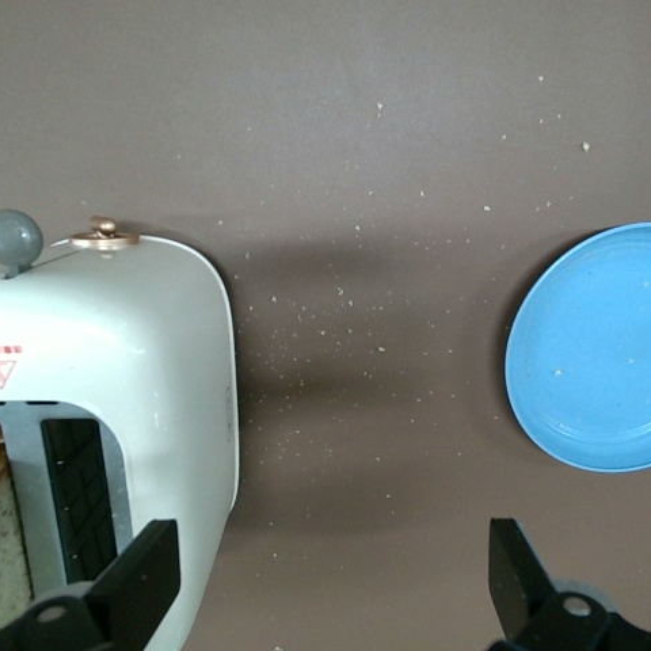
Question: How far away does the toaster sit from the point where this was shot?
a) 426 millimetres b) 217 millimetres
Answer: b) 217 millimetres

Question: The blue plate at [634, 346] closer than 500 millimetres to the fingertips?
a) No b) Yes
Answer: b) Yes

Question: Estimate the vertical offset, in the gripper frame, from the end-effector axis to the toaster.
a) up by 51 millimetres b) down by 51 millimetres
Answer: a) up by 51 millimetres

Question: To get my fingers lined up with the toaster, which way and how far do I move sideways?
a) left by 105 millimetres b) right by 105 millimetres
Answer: a) left by 105 millimetres

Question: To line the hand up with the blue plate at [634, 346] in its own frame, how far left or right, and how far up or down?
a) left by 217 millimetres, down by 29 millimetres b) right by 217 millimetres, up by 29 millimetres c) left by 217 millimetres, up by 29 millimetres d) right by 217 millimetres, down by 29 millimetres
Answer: b) right by 217 millimetres, up by 29 millimetres

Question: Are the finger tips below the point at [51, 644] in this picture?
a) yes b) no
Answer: b) no

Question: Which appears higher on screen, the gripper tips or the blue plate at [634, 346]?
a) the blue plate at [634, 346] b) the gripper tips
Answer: a) the blue plate at [634, 346]

